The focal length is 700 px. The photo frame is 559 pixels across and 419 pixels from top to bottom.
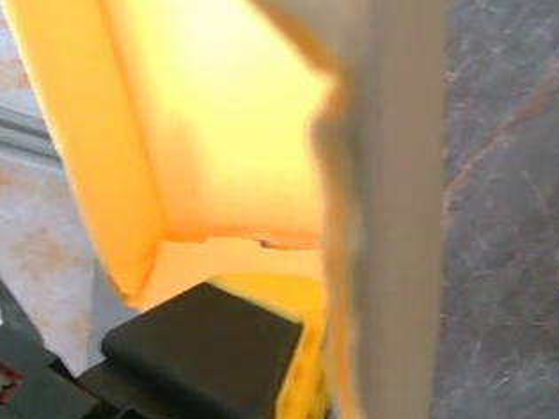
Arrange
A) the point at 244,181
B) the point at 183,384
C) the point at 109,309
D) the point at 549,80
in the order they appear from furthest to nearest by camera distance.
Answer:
the point at 109,309
the point at 549,80
the point at 244,181
the point at 183,384

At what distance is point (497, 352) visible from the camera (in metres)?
0.256

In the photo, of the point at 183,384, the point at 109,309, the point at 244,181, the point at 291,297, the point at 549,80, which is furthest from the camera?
the point at 109,309

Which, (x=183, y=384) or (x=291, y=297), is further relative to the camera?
(x=291, y=297)

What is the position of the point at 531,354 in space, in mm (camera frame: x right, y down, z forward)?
(93, 53, 242)

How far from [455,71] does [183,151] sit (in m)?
0.146

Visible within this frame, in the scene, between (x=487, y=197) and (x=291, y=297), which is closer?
(x=291, y=297)

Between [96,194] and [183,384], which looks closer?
[183,384]

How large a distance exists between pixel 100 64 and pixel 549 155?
162mm

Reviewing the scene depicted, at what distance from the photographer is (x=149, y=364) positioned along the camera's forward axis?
0.191 meters

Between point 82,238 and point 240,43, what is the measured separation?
2.005 feet

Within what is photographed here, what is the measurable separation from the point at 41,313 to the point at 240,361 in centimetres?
58.6

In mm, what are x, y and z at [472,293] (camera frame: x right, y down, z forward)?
(79, 34, 275)

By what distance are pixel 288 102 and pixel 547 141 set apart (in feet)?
0.370

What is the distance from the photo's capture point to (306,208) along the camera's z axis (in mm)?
229

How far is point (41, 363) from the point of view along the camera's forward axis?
171 millimetres

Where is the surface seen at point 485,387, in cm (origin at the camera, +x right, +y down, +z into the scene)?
(7.9, 6.9, 25.7)

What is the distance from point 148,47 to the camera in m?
0.216

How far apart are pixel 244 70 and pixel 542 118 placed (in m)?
0.126

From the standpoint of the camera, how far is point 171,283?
0.241 m

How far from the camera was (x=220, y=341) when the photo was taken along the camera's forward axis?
193 millimetres

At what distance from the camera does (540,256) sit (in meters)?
0.250

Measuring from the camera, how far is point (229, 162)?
23.0 cm
